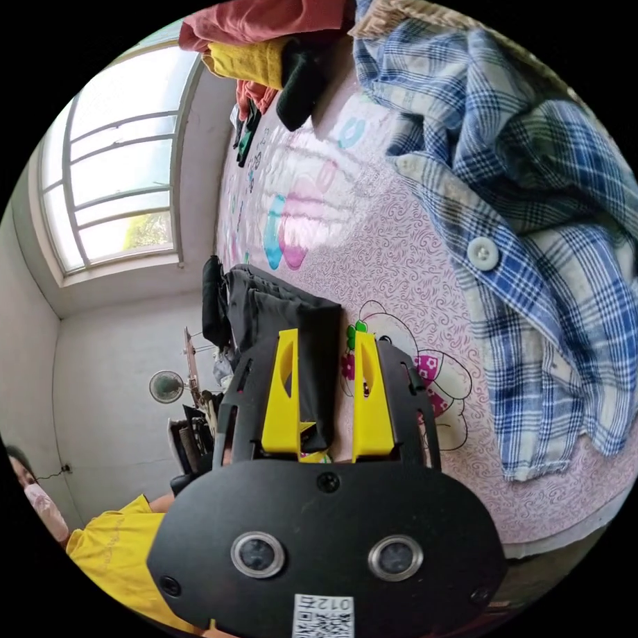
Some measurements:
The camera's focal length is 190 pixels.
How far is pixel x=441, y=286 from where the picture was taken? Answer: 100 millimetres, roughly.
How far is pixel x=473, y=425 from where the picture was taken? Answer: 78 millimetres, roughly.
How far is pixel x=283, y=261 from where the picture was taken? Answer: 288 millimetres, roughly.
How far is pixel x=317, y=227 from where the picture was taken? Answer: 203 millimetres, roughly.
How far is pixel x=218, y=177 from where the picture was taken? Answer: 1420 millimetres, roughly.
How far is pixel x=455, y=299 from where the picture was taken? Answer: 93 millimetres, roughly.
